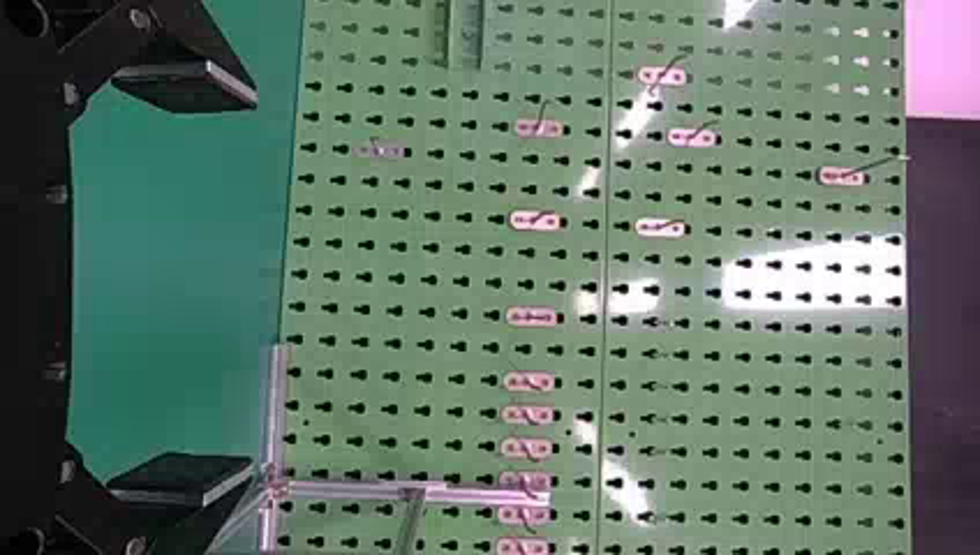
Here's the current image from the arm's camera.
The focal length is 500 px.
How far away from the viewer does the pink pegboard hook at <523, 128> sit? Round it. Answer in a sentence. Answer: Seen from the camera, the pink pegboard hook at <523, 128> lies at a depth of 79 cm.
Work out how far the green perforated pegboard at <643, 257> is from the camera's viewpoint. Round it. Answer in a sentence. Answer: Looking through the camera, the green perforated pegboard at <643, 257> is about 78 cm away.
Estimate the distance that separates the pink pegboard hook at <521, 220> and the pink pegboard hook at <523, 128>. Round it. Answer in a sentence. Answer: The direct distance between the pink pegboard hook at <521, 220> and the pink pegboard hook at <523, 128> works out to 15 cm.
